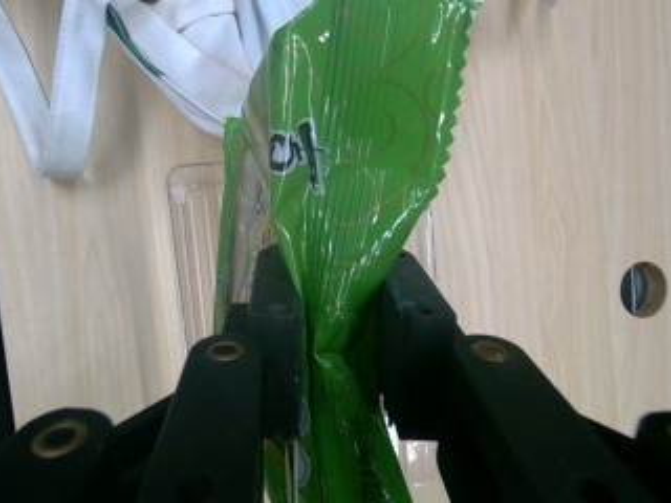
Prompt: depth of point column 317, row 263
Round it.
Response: 8 centimeters

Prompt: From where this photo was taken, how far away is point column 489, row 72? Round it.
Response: 38 centimeters

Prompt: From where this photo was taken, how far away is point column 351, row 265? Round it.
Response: 8 centimeters

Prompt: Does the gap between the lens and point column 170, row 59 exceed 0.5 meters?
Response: nope

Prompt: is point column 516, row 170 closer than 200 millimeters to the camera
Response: nope

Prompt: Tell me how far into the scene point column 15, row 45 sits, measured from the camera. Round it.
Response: 29 centimeters

